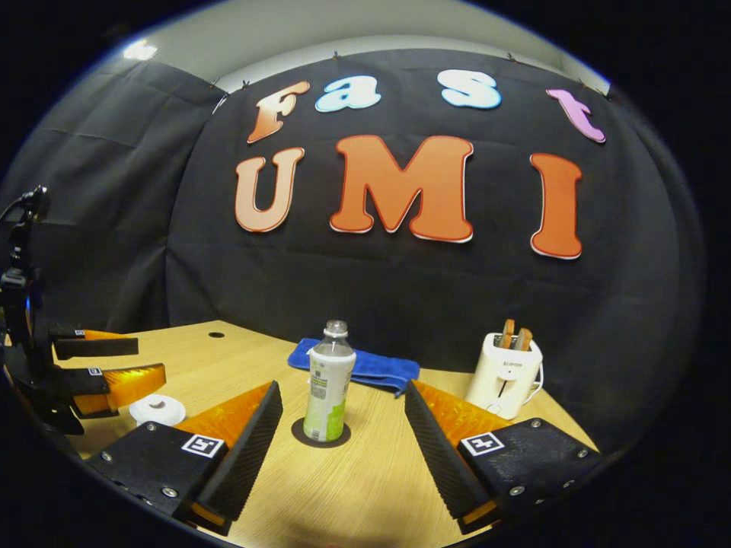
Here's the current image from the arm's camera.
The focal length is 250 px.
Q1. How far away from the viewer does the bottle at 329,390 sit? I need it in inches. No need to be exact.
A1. Roughly 10in from the viewpoint.

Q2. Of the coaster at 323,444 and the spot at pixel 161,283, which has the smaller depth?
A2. The coaster at 323,444, I think.

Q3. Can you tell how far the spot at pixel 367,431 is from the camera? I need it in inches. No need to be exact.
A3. I'd say 12in.

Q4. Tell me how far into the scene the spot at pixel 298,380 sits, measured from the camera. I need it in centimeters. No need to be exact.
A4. I'd estimate 44cm.

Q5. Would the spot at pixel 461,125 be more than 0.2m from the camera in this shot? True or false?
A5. true

